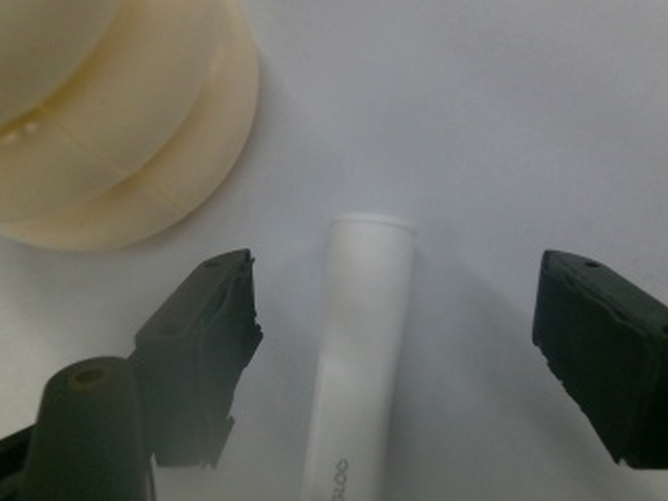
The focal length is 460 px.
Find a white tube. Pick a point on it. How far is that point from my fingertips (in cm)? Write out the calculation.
Where the fingertips would meet: at (390, 276), depth ≈ 11.2 cm
White tube: at (362, 345), depth ≈ 11.3 cm
Ahead = object depth - fingertip depth = 11.3 - 11.2 = 0.1 cm
Right of the fingertips ≈ -0.7 cm
Down from the fingertips ≈ 1.7 cm
Straight-line distance = √(ahead² + right² + down²) = √(0.1² + (-0.7)² + 1.7²) = 1.8 cm
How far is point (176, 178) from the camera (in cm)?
12.4
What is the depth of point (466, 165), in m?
0.141
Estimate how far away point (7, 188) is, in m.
0.095
